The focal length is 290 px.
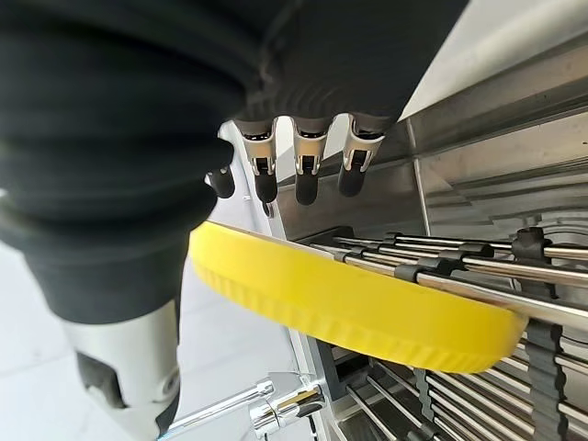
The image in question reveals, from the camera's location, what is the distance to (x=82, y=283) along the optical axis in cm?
5.6

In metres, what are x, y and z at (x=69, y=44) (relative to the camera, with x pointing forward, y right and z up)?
(0.038, -0.028, 0.026)

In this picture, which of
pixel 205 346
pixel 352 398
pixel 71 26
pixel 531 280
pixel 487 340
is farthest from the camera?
pixel 205 346

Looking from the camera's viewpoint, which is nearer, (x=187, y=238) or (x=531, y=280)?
(x=187, y=238)

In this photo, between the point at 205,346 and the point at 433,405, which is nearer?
the point at 433,405

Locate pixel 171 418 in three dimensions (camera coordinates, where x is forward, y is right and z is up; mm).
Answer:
(93, -35, -58)

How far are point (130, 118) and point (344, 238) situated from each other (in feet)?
1.121

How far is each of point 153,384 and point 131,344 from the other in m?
0.017

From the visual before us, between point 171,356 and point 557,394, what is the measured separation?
224 mm

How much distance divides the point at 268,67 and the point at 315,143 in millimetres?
84

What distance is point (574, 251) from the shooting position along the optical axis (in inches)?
5.80

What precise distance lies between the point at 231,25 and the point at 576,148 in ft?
0.875

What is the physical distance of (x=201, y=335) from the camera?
1.602 feet

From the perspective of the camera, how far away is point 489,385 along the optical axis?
0.238m

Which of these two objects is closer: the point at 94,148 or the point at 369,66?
the point at 94,148

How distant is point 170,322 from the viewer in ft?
0.241

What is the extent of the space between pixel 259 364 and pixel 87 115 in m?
0.539

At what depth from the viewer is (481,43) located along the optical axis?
14.2 cm

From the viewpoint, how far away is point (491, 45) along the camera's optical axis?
13.9 centimetres

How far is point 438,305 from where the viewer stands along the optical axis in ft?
0.426

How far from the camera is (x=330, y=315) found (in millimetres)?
129

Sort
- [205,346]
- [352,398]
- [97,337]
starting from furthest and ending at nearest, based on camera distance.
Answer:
[205,346] → [352,398] → [97,337]

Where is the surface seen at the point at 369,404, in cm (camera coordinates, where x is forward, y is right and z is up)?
(39.6, 12.3, -22.9)
